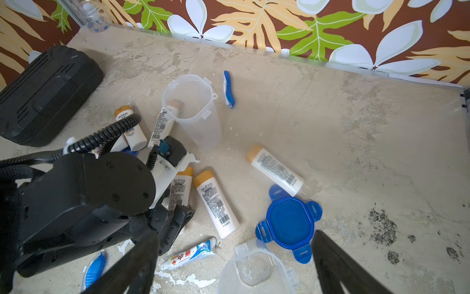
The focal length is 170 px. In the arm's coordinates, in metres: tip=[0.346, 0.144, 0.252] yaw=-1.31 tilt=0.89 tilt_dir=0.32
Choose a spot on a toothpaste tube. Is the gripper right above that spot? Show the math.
Toothpaste tube: pixel (190, 254)
Spot straight below the gripper: (243, 231)
Gap right in the picture ≈ -0.093 m
Gap up in the picture ≈ -0.035 m
Picture right, in the arm's axes = (cos(yaw), sin(yaw)) = (cos(-1.31), sin(-1.31)) = (0.258, -0.966)
Picture up, in the arm's axes = (-sin(yaw), cos(yaw)) = (0.966, 0.258)
Move = gap right · picture right + gap up · picture up = -0.093 · (0.258, -0.966) + (-0.035) · (0.966, 0.258) = (-0.058, 0.081) m
Goal = tip + move = (0.346, 0.144) + (-0.058, 0.081) = (0.288, 0.225) m
Length of the move = √((-0.058)² + 0.081²) = 0.100 m
Lined up (within 0.02 m)? 0.100 ≥ 0.02, so no
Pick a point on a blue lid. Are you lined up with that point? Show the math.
Blue lid: pixel (289, 223)
Spot straight below the gripper: (243, 231)
Gap right in the picture ≈ 0.085 m
Gap up in the picture ≈ 0.013 m
Picture right, in the arm's axes = (cos(yaw), sin(yaw)) = (cos(-1.31), sin(-1.31)) = (0.258, -0.966)
Picture up, in the arm's axes = (-sin(yaw), cos(yaw)) = (0.966, 0.258)
Move = gap right · picture right + gap up · picture up = 0.085 · (0.258, -0.966) + 0.013 · (0.966, 0.258) = (0.034, -0.079) m
Goal = tip + move = (0.346, 0.144) + (0.034, -0.079) = (0.380, 0.065) m
Length of the move = √(0.034² + (-0.079)²) = 0.086 m
Lined up (within 0.02 m)? 0.086 ≥ 0.02, so no
